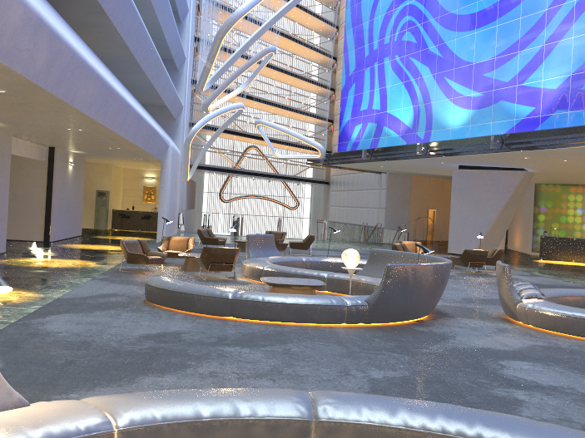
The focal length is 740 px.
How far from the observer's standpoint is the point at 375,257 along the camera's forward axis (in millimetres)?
15616

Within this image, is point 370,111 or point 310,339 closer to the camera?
point 310,339

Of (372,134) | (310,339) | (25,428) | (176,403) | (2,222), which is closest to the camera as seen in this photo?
(25,428)

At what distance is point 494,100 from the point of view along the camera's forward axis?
29.1 m

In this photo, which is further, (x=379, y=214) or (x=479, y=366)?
(x=379, y=214)

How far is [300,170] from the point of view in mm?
56781

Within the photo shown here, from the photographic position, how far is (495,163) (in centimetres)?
3224

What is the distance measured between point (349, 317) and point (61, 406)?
6946 mm

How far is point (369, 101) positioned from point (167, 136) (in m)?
11.5

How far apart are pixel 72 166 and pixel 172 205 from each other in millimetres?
6882

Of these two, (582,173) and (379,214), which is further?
(379,214)

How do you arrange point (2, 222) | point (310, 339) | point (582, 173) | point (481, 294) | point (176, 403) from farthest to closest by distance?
1. point (582, 173)
2. point (2, 222)
3. point (481, 294)
4. point (310, 339)
5. point (176, 403)

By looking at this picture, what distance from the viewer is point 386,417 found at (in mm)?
5084

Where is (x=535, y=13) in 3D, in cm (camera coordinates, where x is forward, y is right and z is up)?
(2714, 888, 752)

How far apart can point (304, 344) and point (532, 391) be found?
9.74ft

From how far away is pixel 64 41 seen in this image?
1151 cm

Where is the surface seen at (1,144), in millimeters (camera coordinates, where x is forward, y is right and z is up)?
(19853, -7952, 2045)

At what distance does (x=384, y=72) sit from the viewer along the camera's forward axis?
3745 cm

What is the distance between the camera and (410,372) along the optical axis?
8.32 m

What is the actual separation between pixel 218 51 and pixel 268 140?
15.7 metres

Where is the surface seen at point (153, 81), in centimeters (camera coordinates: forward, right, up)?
(2679, -509, 506)

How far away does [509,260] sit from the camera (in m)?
31.8

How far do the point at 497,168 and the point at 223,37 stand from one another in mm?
15612
